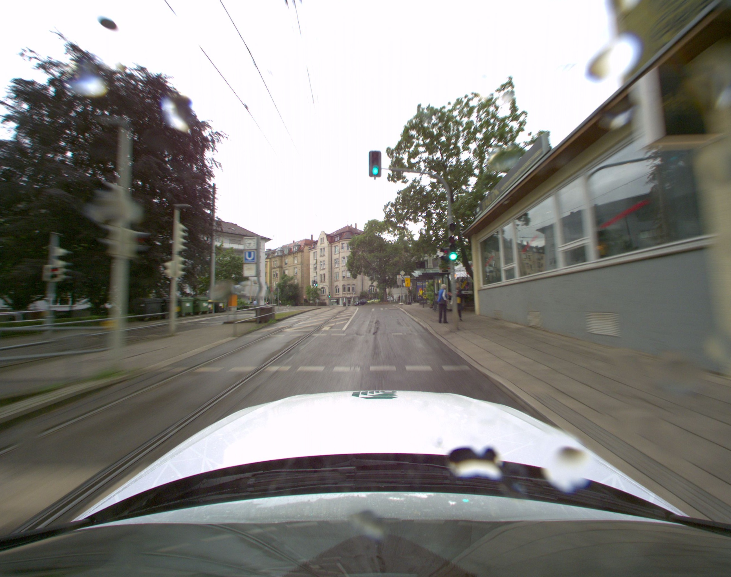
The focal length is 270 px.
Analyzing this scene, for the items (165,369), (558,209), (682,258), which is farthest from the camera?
(558,209)

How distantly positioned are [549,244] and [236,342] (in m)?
10.6

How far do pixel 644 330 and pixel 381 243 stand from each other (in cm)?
4473

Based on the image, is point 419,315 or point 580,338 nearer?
point 580,338

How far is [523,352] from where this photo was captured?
20.3 ft

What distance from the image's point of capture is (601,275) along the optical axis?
19.4 feet

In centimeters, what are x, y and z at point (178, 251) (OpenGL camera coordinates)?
(-771, 141, -1095)

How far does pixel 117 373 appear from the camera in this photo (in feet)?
17.6

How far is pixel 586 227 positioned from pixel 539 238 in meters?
2.62

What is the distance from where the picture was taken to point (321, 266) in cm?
7853

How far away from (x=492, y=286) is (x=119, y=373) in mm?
12485

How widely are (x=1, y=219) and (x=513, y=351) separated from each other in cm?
2502

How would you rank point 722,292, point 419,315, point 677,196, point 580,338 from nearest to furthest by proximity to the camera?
point 722,292 → point 677,196 → point 580,338 → point 419,315

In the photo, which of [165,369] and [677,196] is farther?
[165,369]

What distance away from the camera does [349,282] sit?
72029 mm

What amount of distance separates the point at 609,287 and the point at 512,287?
4.18 m

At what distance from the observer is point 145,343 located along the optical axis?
9947 mm

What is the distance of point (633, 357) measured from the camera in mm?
5136

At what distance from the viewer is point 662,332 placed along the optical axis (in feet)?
15.3

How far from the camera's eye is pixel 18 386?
17.9 feet

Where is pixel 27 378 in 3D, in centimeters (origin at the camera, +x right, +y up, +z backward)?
(-755, -200, -601)

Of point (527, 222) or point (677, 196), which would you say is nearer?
point (677, 196)

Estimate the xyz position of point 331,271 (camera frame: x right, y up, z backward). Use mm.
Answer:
(-10879, 4359, -76390)
